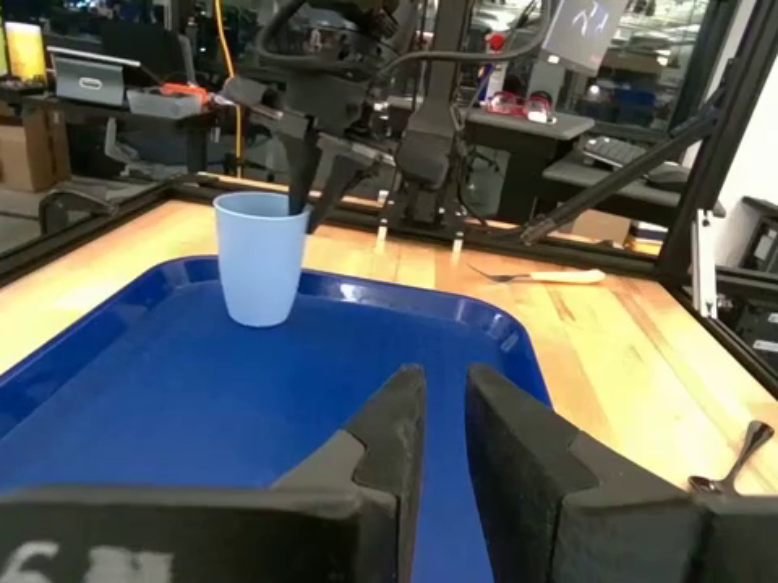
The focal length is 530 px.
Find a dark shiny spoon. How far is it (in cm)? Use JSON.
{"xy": [757, 431], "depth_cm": 43.3}
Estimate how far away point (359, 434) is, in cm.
7.4
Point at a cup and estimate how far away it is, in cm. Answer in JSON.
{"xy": [261, 234], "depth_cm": 42.5}
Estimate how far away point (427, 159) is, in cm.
67.2
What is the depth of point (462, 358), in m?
0.47
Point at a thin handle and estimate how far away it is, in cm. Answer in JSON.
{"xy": [592, 276], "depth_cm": 71.0}
